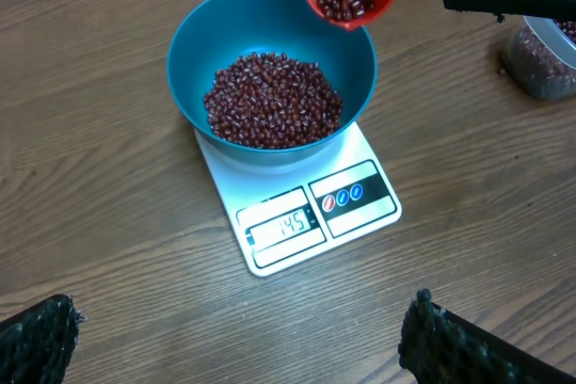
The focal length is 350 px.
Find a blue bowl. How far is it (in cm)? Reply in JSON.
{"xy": [230, 28], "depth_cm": 32.9}
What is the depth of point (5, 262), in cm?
32.9
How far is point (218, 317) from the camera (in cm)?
30.6
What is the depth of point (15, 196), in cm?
35.3
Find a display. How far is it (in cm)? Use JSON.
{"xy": [290, 224], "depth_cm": 31.5}
